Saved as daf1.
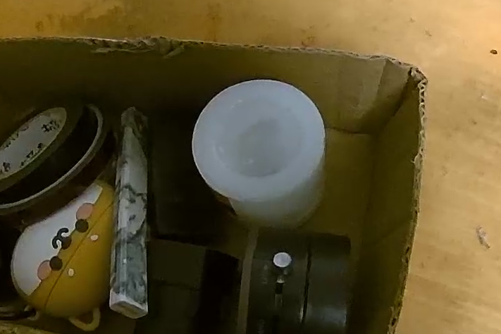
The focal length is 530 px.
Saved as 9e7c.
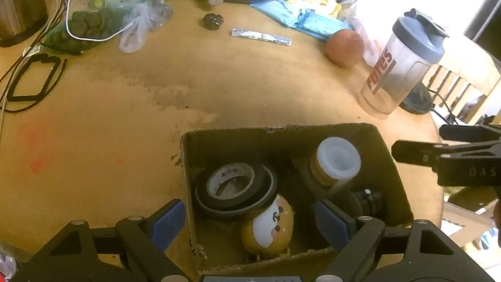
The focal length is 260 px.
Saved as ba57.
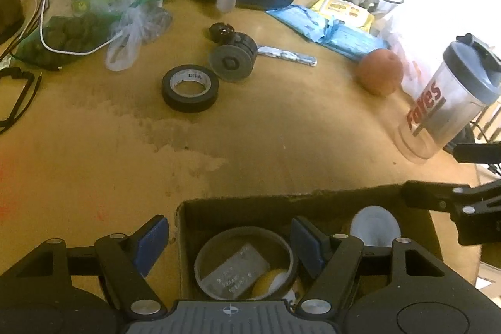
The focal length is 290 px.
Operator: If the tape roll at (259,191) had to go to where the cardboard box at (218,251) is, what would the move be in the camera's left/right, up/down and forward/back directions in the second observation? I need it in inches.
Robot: 1.7 inches left, 2.6 inches down and 0.3 inches forward
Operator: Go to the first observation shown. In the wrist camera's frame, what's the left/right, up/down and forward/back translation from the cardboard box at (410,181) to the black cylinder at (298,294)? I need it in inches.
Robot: 1.7 inches left, 1.7 inches down and 0.0 inches forward
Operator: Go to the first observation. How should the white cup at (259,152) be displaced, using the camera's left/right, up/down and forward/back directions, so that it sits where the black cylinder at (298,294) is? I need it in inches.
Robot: 0.6 inches right, 2.2 inches down and 0.6 inches back
